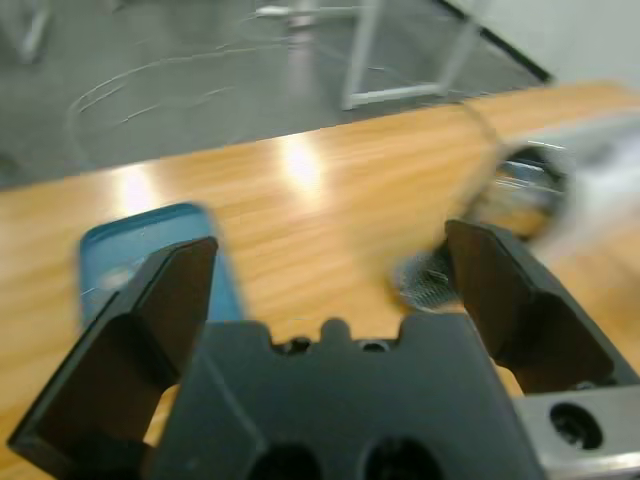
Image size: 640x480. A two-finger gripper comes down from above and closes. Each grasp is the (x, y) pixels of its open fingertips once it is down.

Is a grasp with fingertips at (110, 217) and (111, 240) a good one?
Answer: Yes

